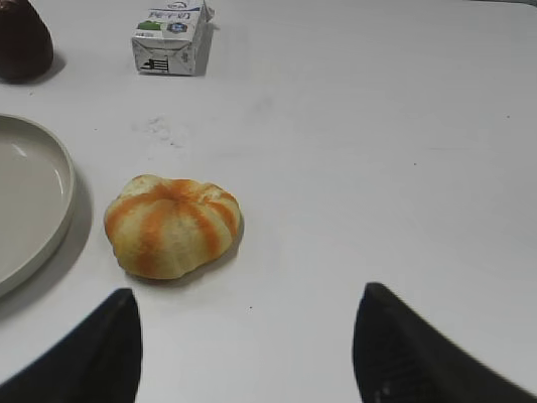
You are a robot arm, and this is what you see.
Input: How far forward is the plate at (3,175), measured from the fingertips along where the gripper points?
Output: I'd say 347mm.
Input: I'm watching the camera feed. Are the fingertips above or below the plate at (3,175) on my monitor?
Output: The fingertips appear below the plate at (3,175) in the picture.
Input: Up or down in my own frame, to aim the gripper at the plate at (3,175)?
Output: Move the gripper down.
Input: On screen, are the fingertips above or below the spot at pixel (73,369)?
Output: In the photo, the fingertips are above the spot at pixel (73,369).
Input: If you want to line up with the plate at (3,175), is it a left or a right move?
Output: I'm going with left.
